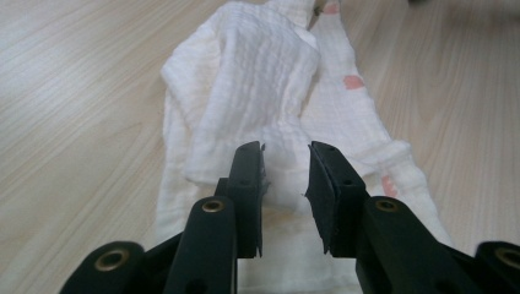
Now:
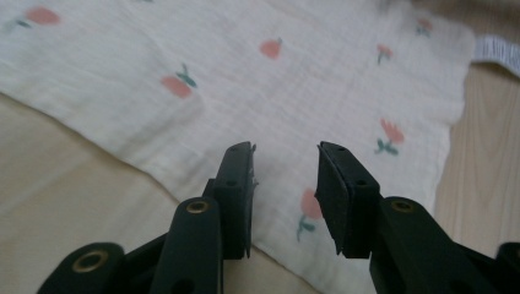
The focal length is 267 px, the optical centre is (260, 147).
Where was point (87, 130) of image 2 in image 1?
out of view
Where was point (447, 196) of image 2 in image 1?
hidden
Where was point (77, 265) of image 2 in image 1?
on the gripper
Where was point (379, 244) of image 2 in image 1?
on the gripper
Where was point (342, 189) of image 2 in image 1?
on the gripper
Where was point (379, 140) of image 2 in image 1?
hidden
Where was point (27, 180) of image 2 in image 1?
out of view
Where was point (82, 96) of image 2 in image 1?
out of view
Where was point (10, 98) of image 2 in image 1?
out of view
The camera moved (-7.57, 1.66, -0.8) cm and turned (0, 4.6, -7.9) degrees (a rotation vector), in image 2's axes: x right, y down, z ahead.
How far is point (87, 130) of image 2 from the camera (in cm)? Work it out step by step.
In image 1: out of view, so can't triangulate
Estimated depth ≈ 13.5 cm
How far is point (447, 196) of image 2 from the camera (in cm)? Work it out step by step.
In image 1: hidden, so can't triangulate
Estimated depth ≈ 15.8 cm
